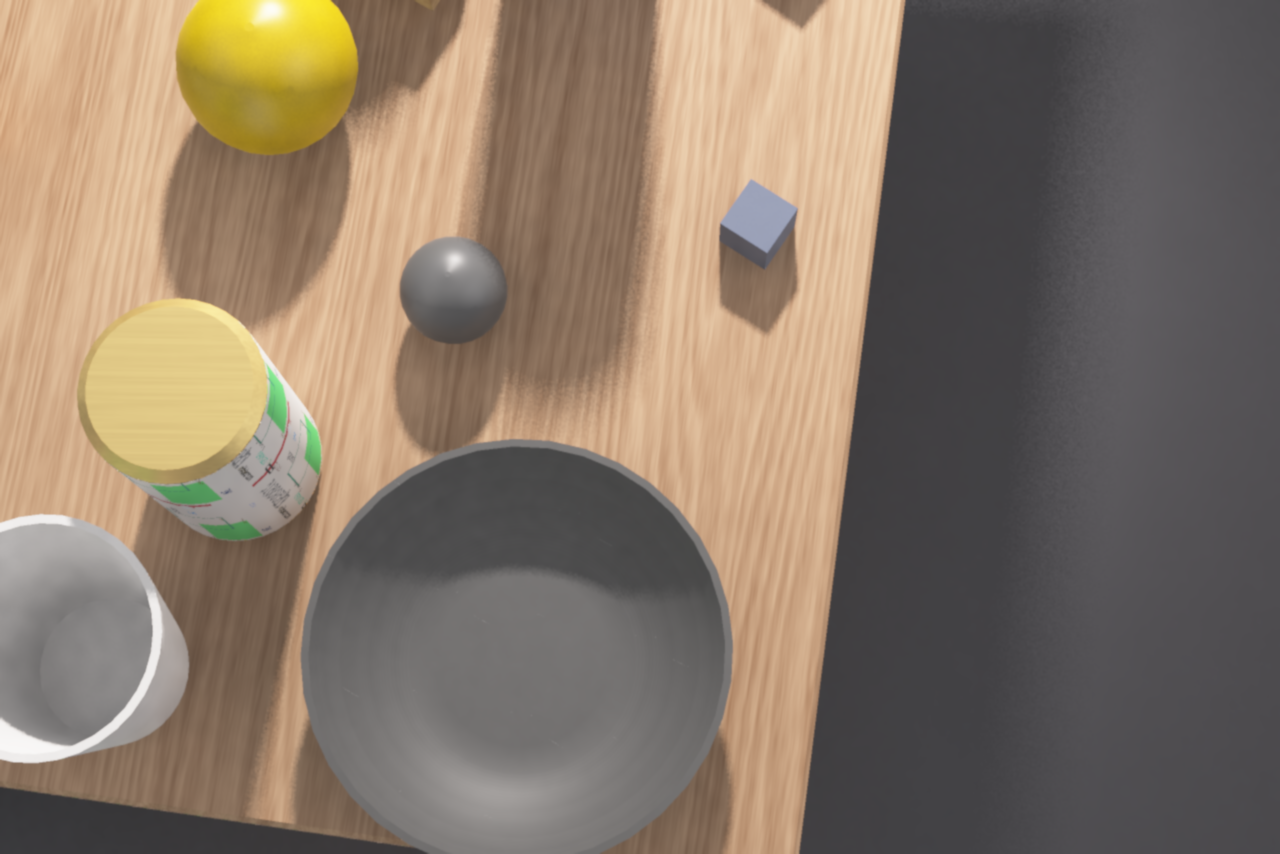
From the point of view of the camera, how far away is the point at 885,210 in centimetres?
179.0

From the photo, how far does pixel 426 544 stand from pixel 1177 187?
3.768 ft

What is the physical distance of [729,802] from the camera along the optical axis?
2.623 ft

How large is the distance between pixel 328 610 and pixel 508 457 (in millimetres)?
90

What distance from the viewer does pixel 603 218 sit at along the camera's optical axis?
85.4 centimetres

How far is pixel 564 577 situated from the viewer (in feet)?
2.68

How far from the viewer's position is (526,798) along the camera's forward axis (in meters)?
0.79

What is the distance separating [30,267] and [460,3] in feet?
0.69

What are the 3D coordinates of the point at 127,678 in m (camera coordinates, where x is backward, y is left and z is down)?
(-0.810, 0.200, 0.098)

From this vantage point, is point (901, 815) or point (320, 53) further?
point (901, 815)

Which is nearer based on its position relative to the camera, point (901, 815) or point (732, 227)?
point (732, 227)

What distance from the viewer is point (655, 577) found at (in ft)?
2.65

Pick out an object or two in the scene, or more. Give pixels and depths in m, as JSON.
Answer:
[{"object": "block", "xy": [757, 224], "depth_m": 0.828}, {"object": "bowl", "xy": [516, 652], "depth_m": 0.810}]

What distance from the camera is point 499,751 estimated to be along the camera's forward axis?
2.629ft

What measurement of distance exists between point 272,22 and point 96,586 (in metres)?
0.23

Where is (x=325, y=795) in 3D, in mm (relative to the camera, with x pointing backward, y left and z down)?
(-803, 121, 142)

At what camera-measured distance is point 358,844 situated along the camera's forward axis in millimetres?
1677
